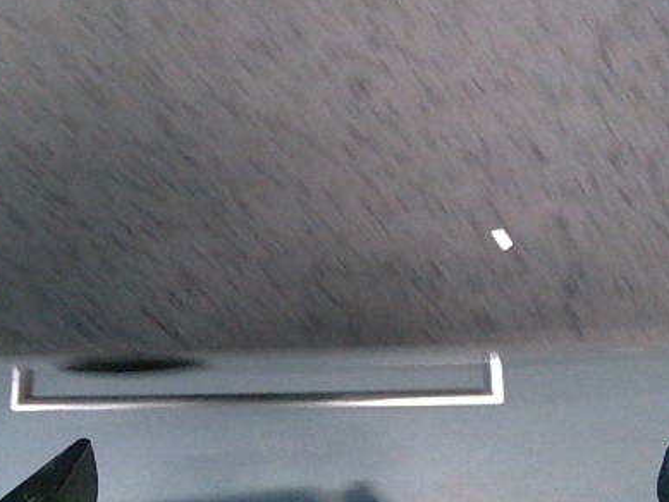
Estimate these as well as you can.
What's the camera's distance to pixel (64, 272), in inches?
6.5 inches

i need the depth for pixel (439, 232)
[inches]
6.7 inches

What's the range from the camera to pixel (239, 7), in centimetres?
18.1 centimetres

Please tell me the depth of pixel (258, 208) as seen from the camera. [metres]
0.170 metres

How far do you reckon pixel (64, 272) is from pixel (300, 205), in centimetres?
6.0 centimetres

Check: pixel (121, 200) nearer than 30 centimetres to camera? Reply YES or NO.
YES

